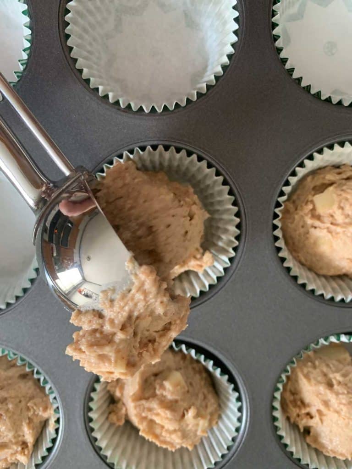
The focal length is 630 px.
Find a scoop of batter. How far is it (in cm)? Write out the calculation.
Position in the image: (128, 326)
Edges: (80, 363), (171, 293)
Size in pixels = sqrt((171 - 80)^2 + (363 - 293)^2) = 115 px
Actual size: about 4.4 cm
Distance = focal length * actual size / size in pixels = 630 * 4.4 / 115 = 24.1 cm
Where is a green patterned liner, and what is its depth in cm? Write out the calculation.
Position in the image: (211, 202)
Edges: (160, 144), (223, 274)
Size in pixels = sqrt((223 - 160)^2 + (274 - 144)^2) = 144 px
Actual size: about 6.7 cm
Distance = focal length * actual size / size in pixels = 630 * 6.7 / 144 = 29.3 cm
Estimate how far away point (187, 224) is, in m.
0.271
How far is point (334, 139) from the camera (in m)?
0.282
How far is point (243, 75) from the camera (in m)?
0.279
